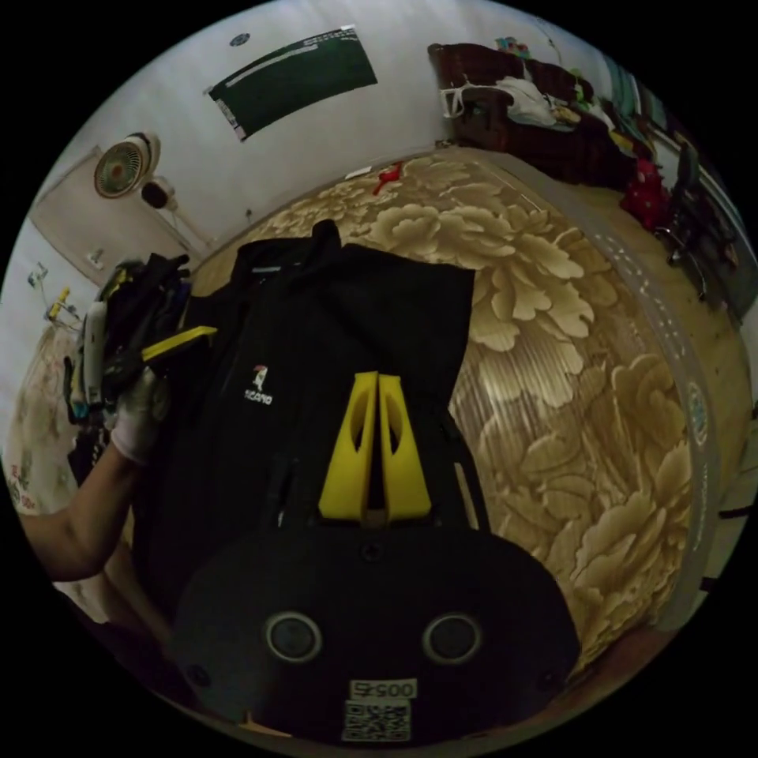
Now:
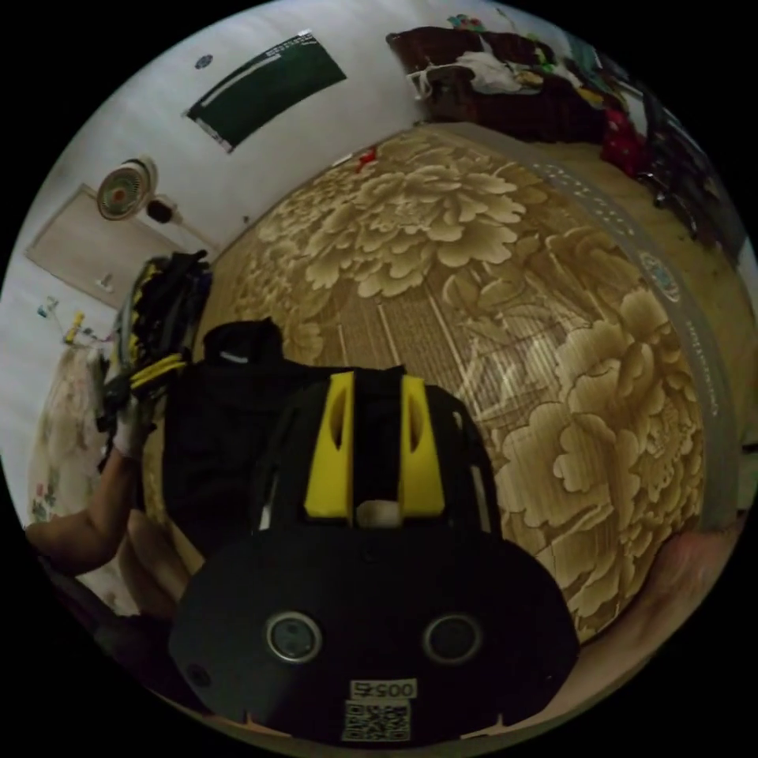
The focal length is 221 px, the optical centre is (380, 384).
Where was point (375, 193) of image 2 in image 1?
[396, 231]
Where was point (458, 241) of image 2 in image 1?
[508, 350]
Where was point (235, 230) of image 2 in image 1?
[235, 223]
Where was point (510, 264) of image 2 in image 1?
[568, 406]
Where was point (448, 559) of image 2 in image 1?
on the gripper
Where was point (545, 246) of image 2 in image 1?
[609, 380]
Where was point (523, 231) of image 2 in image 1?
[589, 351]
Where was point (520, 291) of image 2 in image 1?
[571, 452]
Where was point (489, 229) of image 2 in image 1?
[550, 338]
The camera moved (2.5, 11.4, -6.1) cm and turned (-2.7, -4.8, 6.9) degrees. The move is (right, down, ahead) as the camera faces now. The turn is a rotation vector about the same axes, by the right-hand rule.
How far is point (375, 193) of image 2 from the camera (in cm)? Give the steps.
Same point in image 1: (396, 231)
Lens distortion: too large to triangulate
Estimated depth ~ 30.0 cm
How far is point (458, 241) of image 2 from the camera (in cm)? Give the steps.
Same point in image 1: (508, 350)
Lens distortion: too large to triangulate
Estimated depth ~ 21.3 cm
